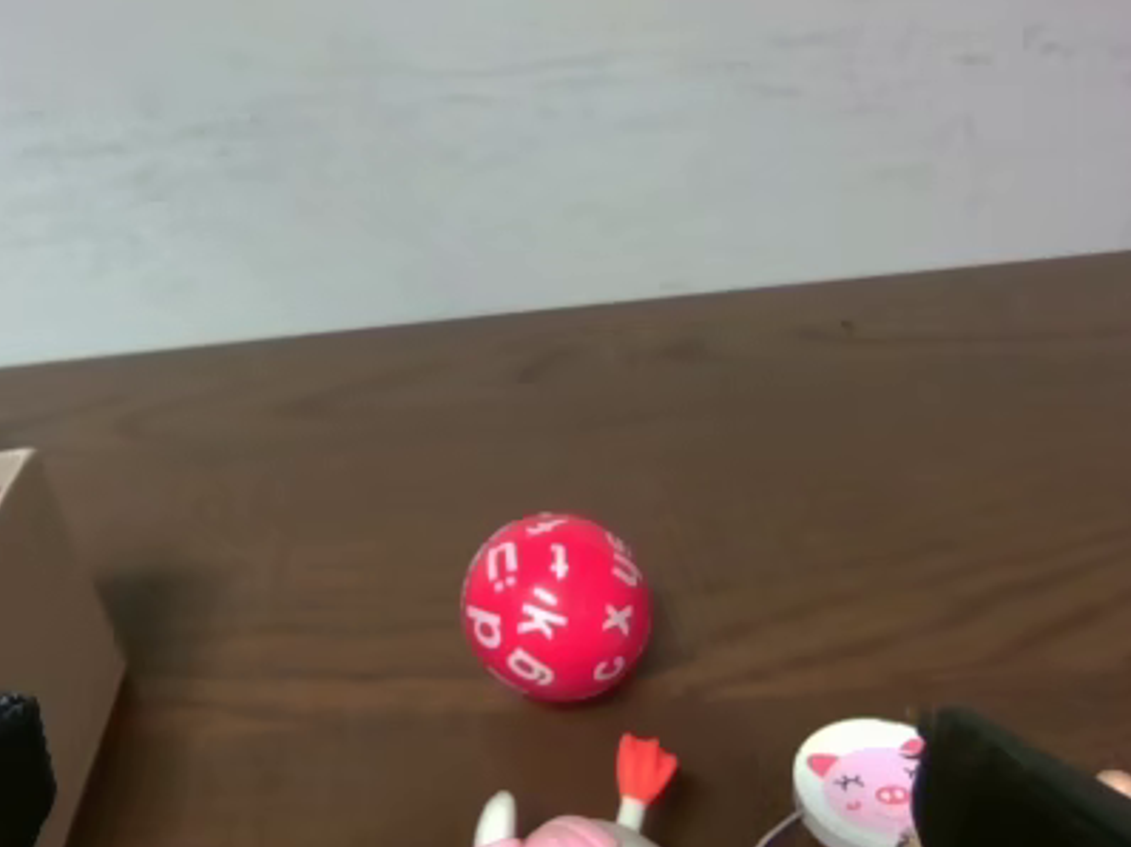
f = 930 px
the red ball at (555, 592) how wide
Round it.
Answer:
6 centimeters
